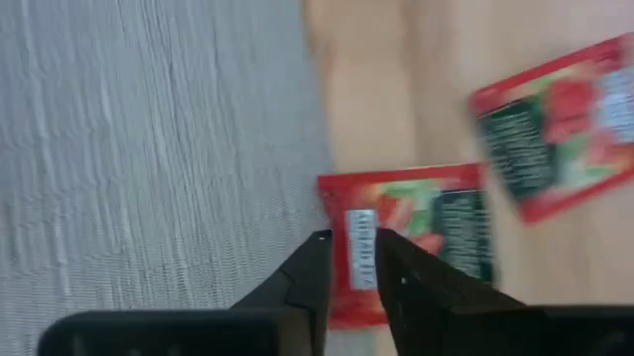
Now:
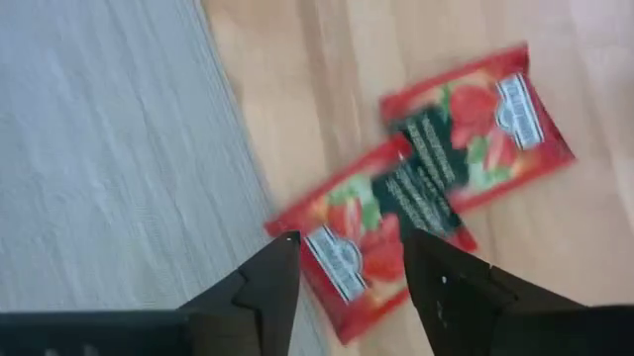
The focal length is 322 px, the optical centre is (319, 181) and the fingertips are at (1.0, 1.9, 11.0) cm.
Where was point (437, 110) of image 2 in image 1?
[533, 104]
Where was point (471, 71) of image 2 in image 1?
[572, 63]
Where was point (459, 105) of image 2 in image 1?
[556, 98]
